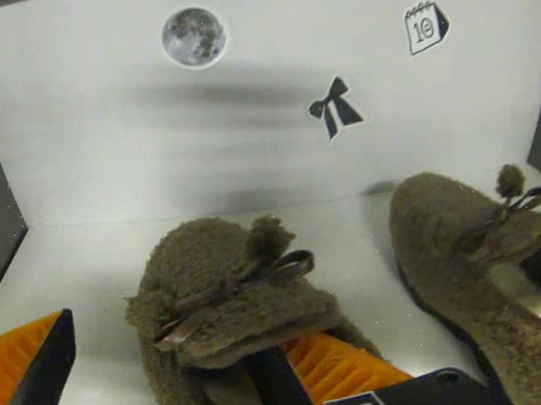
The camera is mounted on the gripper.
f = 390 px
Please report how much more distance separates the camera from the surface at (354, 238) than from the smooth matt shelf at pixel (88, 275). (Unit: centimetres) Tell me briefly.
Estimated 4.1 cm.
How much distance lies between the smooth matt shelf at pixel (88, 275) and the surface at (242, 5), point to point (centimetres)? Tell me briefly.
Looks like 22.4 cm.
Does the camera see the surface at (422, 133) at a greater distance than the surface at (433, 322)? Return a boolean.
True
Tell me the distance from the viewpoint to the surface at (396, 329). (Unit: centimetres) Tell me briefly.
It's about 21.2 cm away.
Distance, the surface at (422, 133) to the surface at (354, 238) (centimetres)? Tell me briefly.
That's roughly 10.8 cm.
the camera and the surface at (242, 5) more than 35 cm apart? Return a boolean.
False
